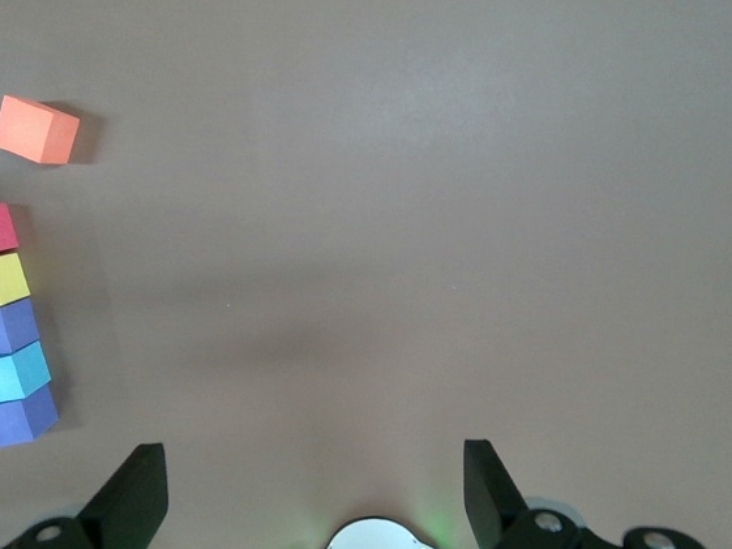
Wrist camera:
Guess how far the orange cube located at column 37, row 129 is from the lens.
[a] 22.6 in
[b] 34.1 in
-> a
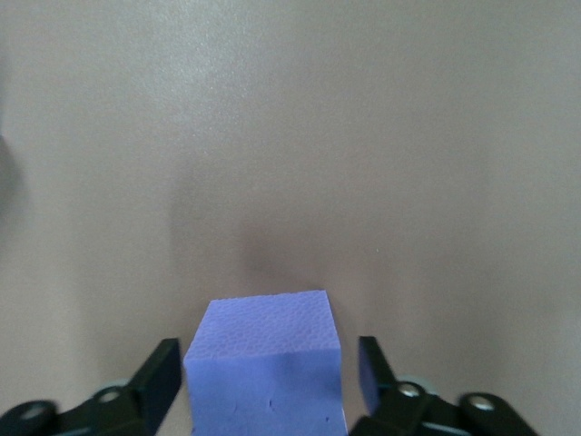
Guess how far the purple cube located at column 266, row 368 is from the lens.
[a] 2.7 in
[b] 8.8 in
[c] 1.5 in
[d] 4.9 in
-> d
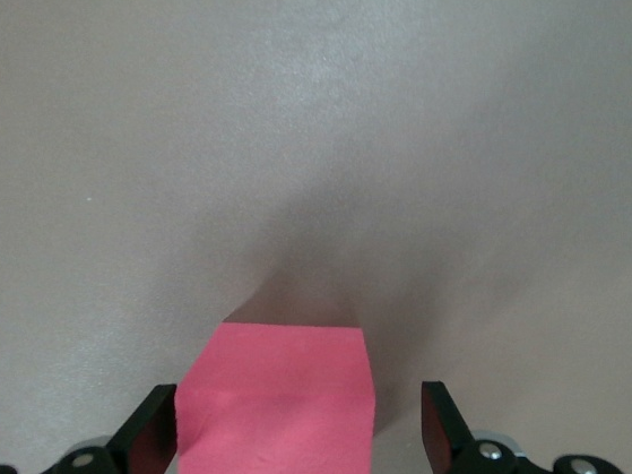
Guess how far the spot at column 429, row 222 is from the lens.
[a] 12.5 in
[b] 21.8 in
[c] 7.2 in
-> c
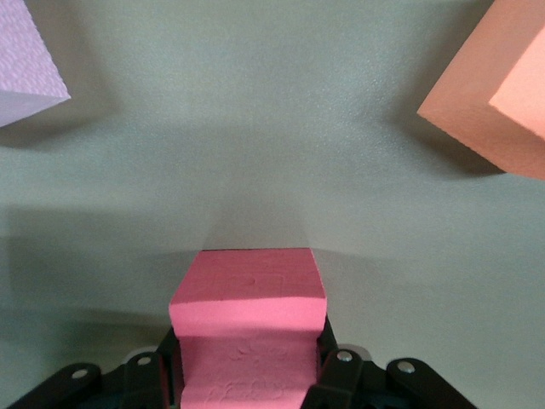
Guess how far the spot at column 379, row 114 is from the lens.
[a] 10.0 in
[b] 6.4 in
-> b
